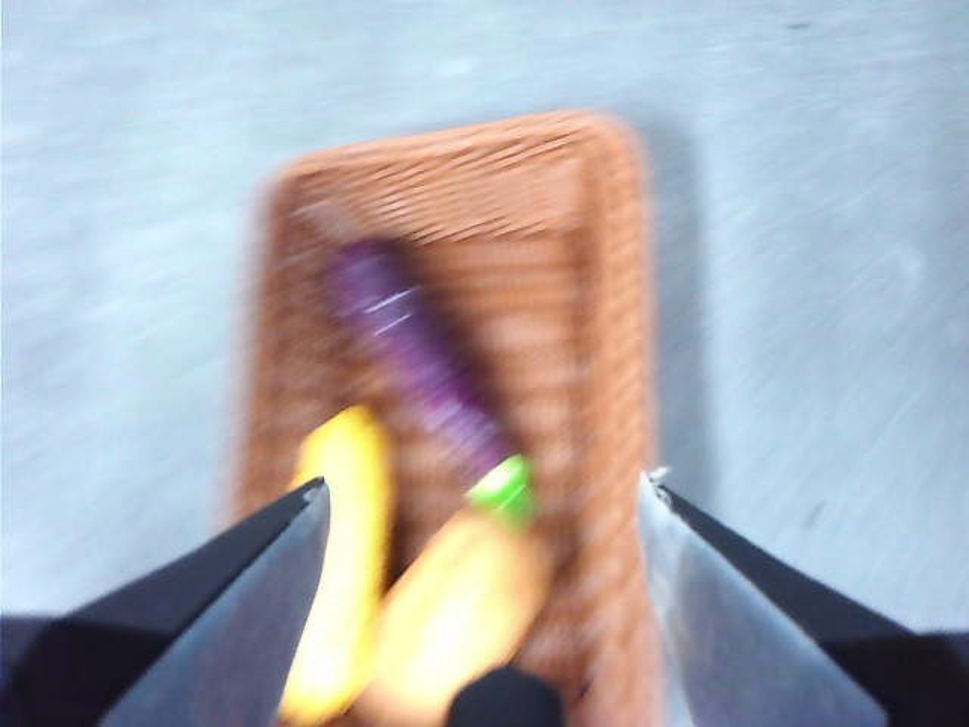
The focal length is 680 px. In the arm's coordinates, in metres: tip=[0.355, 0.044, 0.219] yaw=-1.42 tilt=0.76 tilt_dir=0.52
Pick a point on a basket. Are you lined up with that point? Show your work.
Basket: pixel (454, 303)
Going straight down, the gripper lands at: (617, 544)
Error right in the picture ~ -0.085 m
Error up in the picture ~ 0.128 m
Picture right, in the arm's axes = (cos(yaw), sin(yaw)) = (cos(-1.42), sin(-1.42)) = (0.150, -0.989)
Picture up, in the arm's axes = (-sin(yaw), cos(yaw)) = (0.989, 0.150)
Move = error right * picture right + error up * picture up = -0.085 * (0.150, -0.989) + 0.128 * (0.989, 0.150) = (0.114, 0.103) m
Target = tip + move = (0.355, 0.044) + (0.114, 0.103) = (0.469, 0.147) m
Length of the move = sqrt(0.114**2 + 0.103**2) = 0.154 m
Lined up (within 0.02 m)? 0.154 >= 0.02, so no
